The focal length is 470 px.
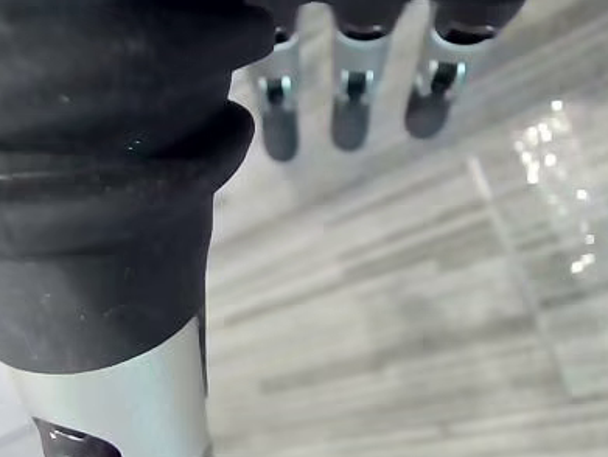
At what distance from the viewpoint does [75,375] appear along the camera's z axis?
0.237 feet

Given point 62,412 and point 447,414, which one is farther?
point 447,414

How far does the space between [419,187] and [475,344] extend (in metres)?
0.206

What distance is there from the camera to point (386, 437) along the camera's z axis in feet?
2.222

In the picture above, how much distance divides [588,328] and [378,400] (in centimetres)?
29.0

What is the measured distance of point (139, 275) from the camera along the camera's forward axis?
62 mm

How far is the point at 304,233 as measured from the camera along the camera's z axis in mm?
702

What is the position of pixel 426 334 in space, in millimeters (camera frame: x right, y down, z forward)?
(161, 138, 621)

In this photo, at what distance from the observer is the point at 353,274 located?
666 mm

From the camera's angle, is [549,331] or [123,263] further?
[549,331]

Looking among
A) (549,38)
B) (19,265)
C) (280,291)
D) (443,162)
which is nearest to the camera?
(19,265)

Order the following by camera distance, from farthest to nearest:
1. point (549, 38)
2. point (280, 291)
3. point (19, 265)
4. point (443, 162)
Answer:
point (280, 291) → point (443, 162) → point (549, 38) → point (19, 265)

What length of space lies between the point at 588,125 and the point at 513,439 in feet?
1.240

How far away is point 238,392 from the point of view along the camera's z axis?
0.823m

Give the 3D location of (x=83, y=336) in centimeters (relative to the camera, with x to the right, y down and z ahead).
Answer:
(-3.1, 1.5, 6.9)

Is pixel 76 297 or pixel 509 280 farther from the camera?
pixel 509 280

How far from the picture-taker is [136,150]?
0.050 metres

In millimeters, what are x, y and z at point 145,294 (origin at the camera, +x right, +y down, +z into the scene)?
(-22, 9, 66)

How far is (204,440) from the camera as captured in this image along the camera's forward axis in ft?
0.301

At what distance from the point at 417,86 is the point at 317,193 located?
0.511 metres

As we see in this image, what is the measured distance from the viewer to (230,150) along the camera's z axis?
65 mm

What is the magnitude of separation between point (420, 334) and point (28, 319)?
60.5cm

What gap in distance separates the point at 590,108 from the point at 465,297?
0.256 m
